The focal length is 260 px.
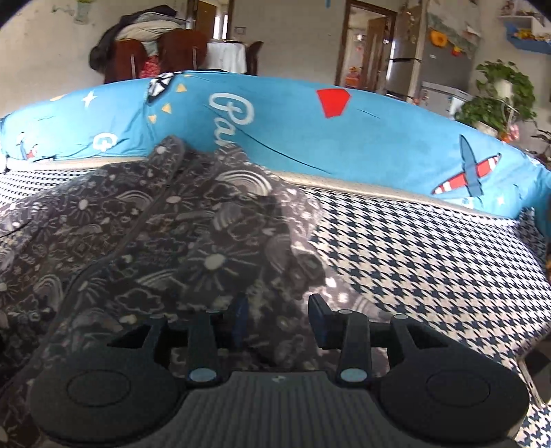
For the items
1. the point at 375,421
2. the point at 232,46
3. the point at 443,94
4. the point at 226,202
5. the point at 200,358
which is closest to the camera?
the point at 375,421

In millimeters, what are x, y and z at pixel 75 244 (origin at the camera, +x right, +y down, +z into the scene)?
(-255, 7, 250)

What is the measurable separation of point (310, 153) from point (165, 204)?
251 millimetres

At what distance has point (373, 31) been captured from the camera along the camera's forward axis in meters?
3.16

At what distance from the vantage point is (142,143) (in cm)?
43.1

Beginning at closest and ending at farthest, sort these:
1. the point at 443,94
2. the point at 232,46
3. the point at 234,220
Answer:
the point at 234,220 < the point at 443,94 < the point at 232,46

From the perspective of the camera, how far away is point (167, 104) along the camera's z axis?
403mm

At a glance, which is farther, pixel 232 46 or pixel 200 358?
pixel 232 46

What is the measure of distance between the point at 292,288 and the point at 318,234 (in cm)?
12.5

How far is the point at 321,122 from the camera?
15.87 inches

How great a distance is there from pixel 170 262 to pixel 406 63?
2458 mm

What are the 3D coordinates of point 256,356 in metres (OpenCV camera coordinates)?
(-0.016, 0.087, 0.176)

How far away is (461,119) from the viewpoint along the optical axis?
1.18m

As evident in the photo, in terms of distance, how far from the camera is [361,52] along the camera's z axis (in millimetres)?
3642

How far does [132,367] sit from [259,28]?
14.458 feet

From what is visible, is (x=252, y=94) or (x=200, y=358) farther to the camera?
(x=252, y=94)

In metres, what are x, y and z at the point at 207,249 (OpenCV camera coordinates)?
(-0.062, 0.009, 0.222)

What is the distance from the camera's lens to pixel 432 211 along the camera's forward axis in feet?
1.31

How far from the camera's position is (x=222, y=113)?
0.40 meters

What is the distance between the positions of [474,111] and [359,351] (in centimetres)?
174.6

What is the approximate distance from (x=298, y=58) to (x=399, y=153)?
3884 millimetres

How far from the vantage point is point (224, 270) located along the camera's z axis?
0.651ft
